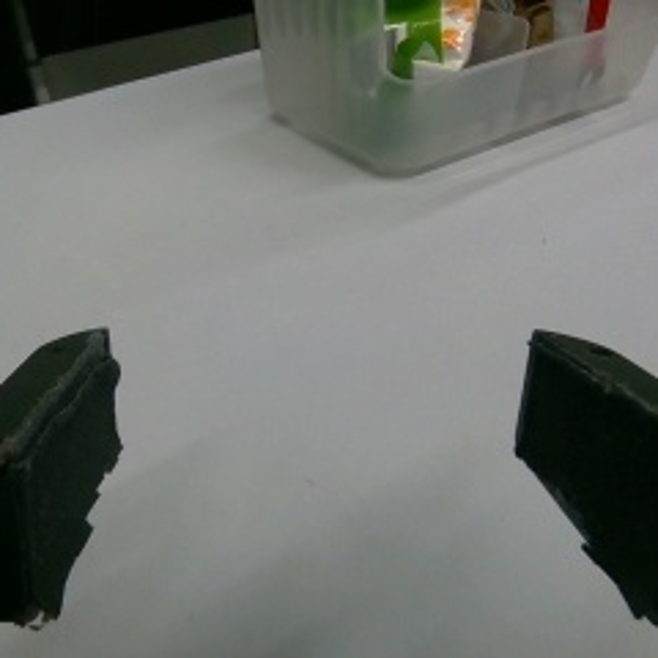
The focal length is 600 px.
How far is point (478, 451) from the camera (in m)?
0.177
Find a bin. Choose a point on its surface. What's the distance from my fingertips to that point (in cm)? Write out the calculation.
Where the fingertips would meet: at (316, 368), depth ≈ 11.4 cm
Bin: at (453, 83), depth ≈ 27.8 cm
Ahead = object depth - fingertip depth = 27.8 - 11.4 = 16.4 cm
Right of the fingertips ≈ 7.9 cm
Down from the fingertips ≈ -12.3 cm
Distance = sqrt(ahead^2 + right^2 + down^2) = sqrt(16.4^2 + 7.9^2 + (-12.3)^2) = 22.0 cm
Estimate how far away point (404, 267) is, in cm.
24.9
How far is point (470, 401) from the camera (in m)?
0.192
